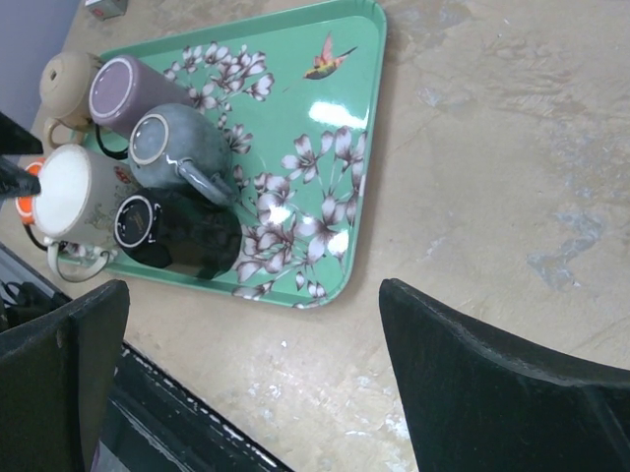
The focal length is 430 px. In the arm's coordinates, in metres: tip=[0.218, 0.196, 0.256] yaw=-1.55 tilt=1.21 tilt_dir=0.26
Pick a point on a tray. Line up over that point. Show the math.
Tray: pixel (294, 120)
Where the gripper would land: (415, 321)
Error right in the picture: about -0.098 m
Error up in the picture: about 0.208 m
Picture right, in the arm's axes = (cos(yaw), sin(yaw)) = (cos(-1.55), sin(-1.55)) = (0.021, -1.000)
Picture up, in the arm's axes = (-sin(yaw), cos(yaw)) = (1.000, 0.021)
Move = error right * picture right + error up * picture up = -0.098 * (0.021, -1.000) + 0.208 * (1.000, 0.021) = (0.206, 0.102) m
Goal = tip + move = (0.218, 0.196) + (0.206, 0.102) = (0.424, 0.298) m
Length of the move = sqrt(0.206^2 + 0.102^2) = 0.230 m
Lined up already (within 0.02 m)? 0.230 >= 0.02, so no
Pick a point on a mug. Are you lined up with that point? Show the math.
Mug: pixel (86, 181)
Where the gripper would land: (415, 321)
Error right in the picture: about -0.276 m
Error up in the picture: about 0.143 m
Picture right, in the arm's axes = (cos(yaw), sin(yaw)) = (cos(-1.55), sin(-1.55)) = (0.021, -1.000)
Picture up, in the arm's axes = (-sin(yaw), cos(yaw)) = (1.000, 0.021)
Move = error right * picture right + error up * picture up = -0.276 * (0.021, -1.000) + 0.143 * (1.000, 0.021) = (0.137, 0.279) m
Goal = tip + move = (0.218, 0.196) + (0.137, 0.279) = (0.355, 0.475) m
Length of the move = sqrt(0.137^2 + 0.279^2) = 0.311 m
Lined up (within 0.02 m)? 0.311 >= 0.02, so no
